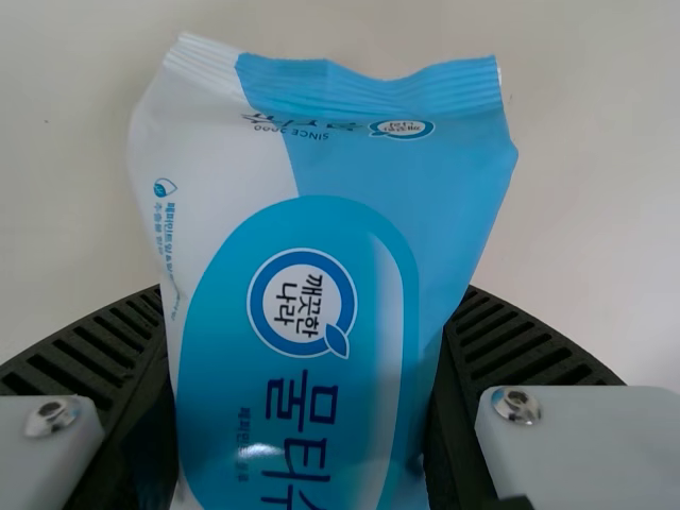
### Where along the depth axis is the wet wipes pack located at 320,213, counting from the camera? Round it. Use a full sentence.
Measured from the camera, the wet wipes pack located at 320,213 is 8 cm away.

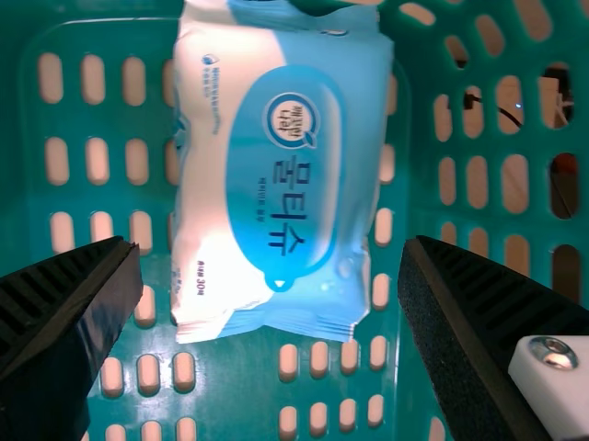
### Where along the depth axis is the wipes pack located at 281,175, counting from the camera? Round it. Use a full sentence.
Measured from the camera, the wipes pack located at 281,175 is 14 cm away.

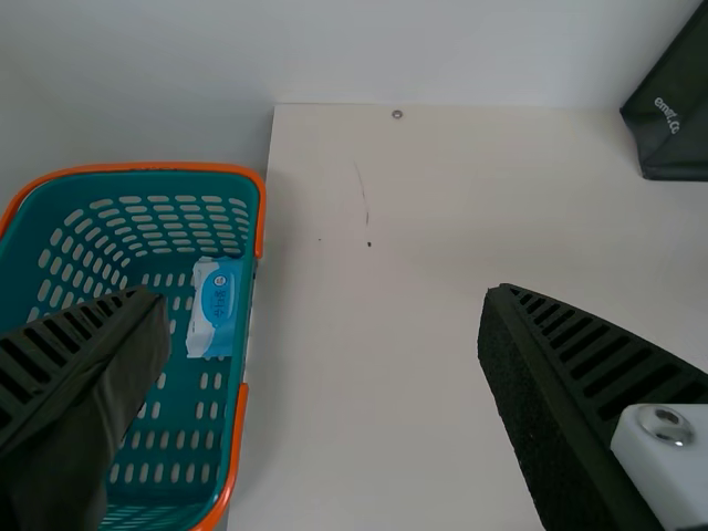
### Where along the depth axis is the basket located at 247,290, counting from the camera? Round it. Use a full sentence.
Measured from the camera, the basket located at 247,290 is 41 cm away.

